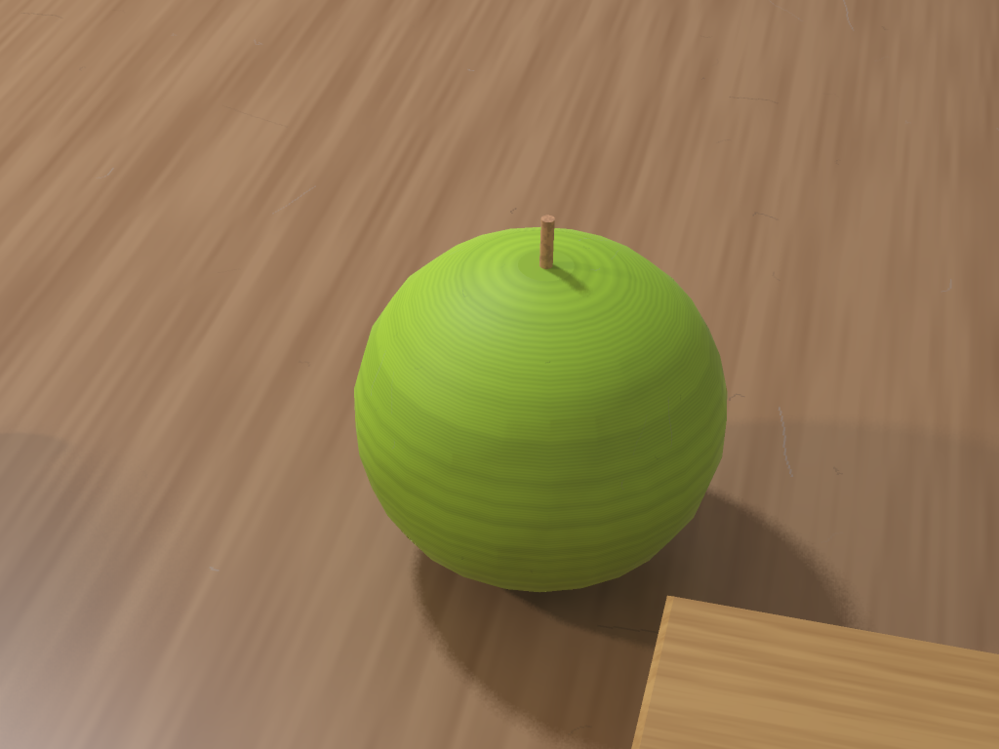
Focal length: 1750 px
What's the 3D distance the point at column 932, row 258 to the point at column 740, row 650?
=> 19.8 centimetres
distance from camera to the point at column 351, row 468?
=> 38.3 centimetres
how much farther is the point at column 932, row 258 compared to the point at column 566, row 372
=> 14.3 centimetres
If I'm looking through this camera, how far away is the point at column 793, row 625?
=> 29.2 centimetres
